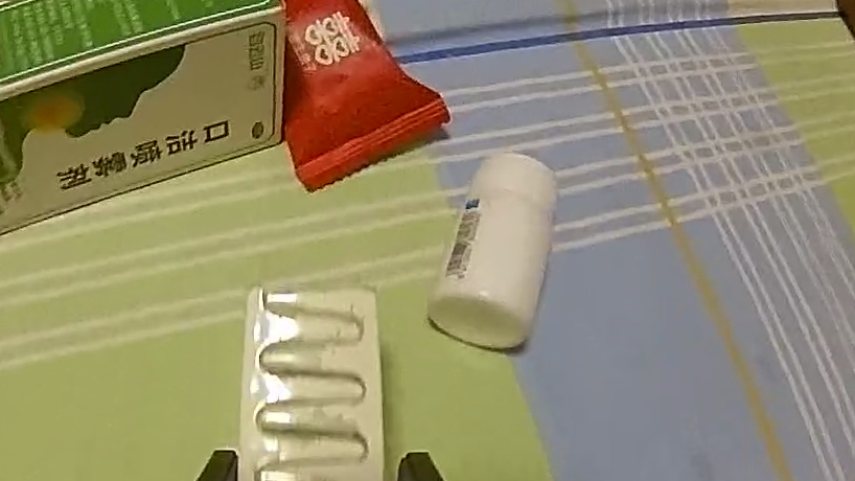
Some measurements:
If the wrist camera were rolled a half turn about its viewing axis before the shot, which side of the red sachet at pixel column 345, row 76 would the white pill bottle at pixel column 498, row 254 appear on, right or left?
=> left
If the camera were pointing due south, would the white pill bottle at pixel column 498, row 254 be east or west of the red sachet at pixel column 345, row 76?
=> west
